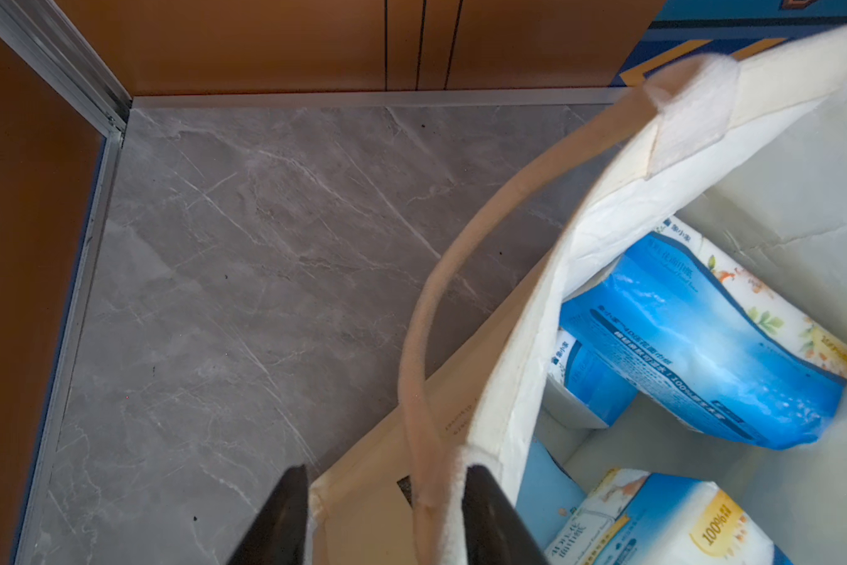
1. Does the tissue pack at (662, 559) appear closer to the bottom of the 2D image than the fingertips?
Yes.
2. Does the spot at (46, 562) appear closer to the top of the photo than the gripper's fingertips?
No.
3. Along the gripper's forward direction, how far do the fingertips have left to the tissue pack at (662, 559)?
I'd say 5.9 cm.
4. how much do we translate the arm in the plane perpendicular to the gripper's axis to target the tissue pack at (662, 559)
The move is 13.5 cm to the right and 13.3 cm down.
